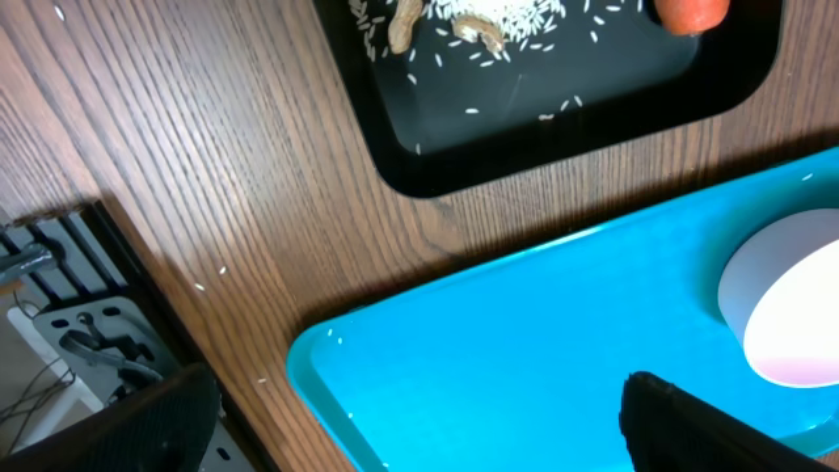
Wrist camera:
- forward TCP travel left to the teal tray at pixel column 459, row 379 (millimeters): 178
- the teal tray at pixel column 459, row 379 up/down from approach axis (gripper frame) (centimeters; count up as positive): -17.3
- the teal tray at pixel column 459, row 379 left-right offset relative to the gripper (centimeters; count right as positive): 3.0
